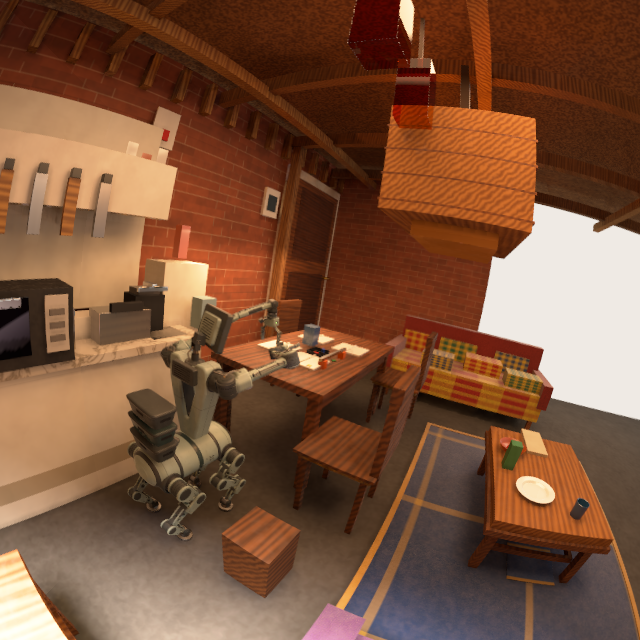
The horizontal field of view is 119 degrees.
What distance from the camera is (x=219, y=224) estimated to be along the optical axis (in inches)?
118.73

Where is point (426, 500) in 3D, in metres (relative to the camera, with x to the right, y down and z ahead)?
(0.755, 1.279, 1.827)

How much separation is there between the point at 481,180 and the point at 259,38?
6.945 feet

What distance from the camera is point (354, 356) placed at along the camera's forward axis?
252.5 cm

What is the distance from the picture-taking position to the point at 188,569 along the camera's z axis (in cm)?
105.3

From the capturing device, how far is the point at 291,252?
405.6cm

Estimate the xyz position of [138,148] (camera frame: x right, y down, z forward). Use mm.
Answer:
(-1426, -1347, 1854)

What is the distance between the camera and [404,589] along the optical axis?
1.088 metres

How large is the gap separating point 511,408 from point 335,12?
163.46 inches

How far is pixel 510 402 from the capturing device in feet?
9.922

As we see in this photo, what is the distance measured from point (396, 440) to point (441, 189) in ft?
4.333

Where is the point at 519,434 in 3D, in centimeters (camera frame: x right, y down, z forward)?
(163.5, 93.8, 202.6)

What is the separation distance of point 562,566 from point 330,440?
1.823m

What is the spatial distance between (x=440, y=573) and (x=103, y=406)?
207.7cm

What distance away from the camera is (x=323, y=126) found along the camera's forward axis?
11.199 ft

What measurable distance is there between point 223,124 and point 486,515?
12.609 ft

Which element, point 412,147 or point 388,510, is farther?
point 388,510

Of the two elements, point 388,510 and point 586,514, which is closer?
point 586,514

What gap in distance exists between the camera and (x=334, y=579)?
3.827 ft

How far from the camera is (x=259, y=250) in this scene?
12.158 ft

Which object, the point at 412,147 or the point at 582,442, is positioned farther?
the point at 582,442

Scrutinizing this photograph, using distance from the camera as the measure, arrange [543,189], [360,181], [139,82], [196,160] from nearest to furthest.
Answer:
1. [139,82]
2. [196,160]
3. [543,189]
4. [360,181]

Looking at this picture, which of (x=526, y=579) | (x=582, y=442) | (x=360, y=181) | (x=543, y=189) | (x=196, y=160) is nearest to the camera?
(x=526, y=579)
